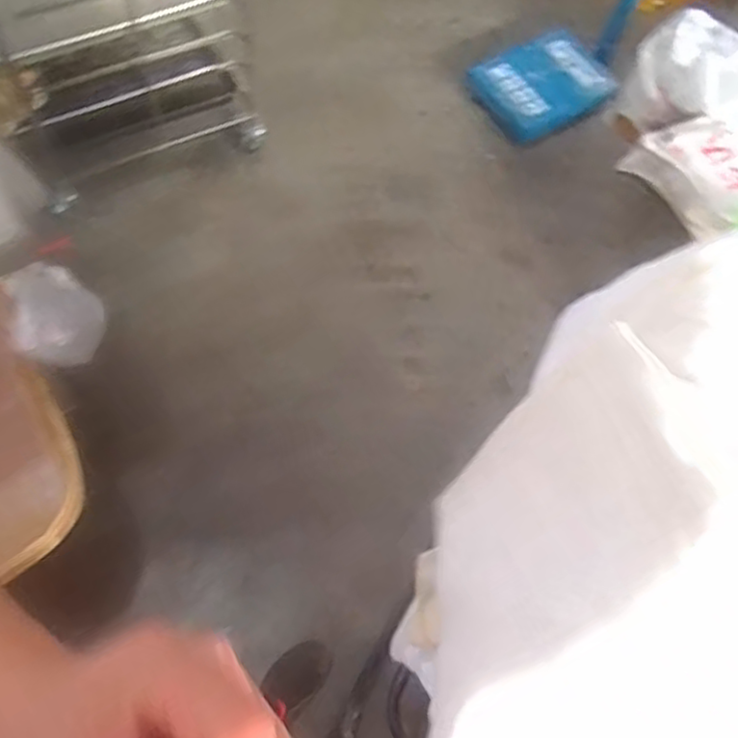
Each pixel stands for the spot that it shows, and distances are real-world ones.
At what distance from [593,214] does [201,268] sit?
3.928 ft

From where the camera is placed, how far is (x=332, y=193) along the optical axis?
2068 millimetres

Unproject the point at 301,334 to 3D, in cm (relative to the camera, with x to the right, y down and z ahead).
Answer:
(-18.9, -9.4, 192.7)

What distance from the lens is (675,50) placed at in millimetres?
2046

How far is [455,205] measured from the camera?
6.934 ft

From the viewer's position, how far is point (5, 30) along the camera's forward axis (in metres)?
1.563

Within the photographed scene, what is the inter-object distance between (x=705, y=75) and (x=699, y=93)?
0.050 m

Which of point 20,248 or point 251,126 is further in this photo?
point 251,126

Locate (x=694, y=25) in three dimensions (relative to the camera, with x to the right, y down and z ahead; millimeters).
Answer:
(941, -992, 2024)

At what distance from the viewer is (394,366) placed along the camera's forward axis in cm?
190.1

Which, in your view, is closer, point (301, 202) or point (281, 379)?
point (281, 379)

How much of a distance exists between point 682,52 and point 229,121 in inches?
52.78

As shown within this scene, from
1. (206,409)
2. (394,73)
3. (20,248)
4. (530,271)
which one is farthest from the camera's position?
(394,73)

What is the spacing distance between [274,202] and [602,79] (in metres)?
1.172

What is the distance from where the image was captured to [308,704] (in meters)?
1.478

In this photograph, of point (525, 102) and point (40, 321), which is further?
point (525, 102)

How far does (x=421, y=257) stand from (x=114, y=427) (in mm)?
974

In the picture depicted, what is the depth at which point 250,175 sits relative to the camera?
2081 millimetres

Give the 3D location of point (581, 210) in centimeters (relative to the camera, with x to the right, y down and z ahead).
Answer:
(66.0, -49.1, 215.5)

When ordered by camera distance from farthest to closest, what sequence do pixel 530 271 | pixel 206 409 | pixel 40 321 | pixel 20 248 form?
1. pixel 530 271
2. pixel 206 409
3. pixel 40 321
4. pixel 20 248

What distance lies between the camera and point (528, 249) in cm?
210.2

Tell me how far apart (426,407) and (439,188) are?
721mm

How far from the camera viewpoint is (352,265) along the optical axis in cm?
201.4
